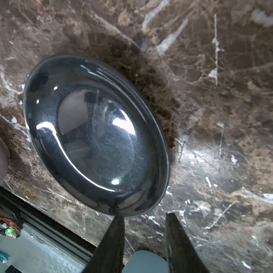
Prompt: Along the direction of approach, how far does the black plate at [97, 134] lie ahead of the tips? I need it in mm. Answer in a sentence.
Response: Projected onto the approach axis, the distance from the fingertips to the black plate at [97, 134] comes to 63 mm.

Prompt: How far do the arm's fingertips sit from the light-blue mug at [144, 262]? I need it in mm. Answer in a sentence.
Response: The light-blue mug at [144, 262] is located 137 mm from the end effector's fingertips.

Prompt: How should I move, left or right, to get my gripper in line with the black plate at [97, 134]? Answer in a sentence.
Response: Aligning the TCP with the black plate at [97, 134] requires a shift to the left.

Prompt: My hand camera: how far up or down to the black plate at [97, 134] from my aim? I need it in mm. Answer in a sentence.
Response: Viewed through the wrist-mounted camera, the black plate at [97, 134] is displaced vertically from the gripper's boresight by 25 mm up.

